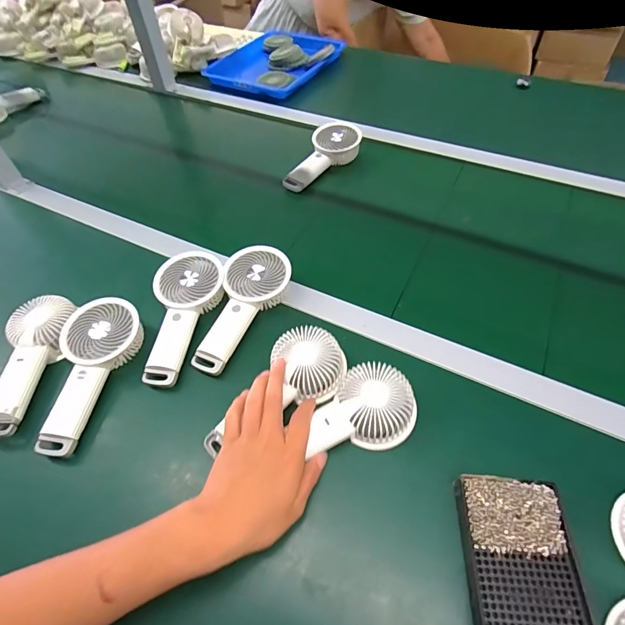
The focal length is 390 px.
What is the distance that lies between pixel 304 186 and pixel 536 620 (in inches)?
24.86

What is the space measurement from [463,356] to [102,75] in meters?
1.195

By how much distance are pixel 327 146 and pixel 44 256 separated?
1.668 feet

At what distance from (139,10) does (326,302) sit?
0.789 m

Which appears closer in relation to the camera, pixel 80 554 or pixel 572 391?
pixel 80 554

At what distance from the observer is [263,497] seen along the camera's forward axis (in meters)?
0.339

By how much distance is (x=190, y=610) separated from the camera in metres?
0.324

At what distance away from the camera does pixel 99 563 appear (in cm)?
30.1

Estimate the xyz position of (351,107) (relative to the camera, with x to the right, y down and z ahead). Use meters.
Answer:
(0.111, -0.584, 1.117)

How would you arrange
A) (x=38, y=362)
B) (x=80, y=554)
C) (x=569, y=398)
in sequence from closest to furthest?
(x=80, y=554), (x=569, y=398), (x=38, y=362)

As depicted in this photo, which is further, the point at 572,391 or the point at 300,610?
the point at 572,391

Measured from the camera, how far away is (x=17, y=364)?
18.18 inches

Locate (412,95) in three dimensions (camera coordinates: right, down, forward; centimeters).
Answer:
(27.5, -59.3, 106.9)

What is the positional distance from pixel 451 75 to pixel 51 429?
3.745 ft

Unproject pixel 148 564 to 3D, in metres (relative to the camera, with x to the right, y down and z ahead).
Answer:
(-0.125, 0.193, 0.299)

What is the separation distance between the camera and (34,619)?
27.7 centimetres

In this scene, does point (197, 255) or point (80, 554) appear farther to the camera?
point (197, 255)

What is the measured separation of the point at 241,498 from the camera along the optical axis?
1.093 ft

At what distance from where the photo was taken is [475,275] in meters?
0.560

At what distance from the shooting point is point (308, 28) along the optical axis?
1.244 meters

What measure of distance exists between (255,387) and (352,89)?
0.995m

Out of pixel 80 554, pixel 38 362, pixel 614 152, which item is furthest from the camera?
pixel 614 152

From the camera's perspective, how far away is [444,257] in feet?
1.932
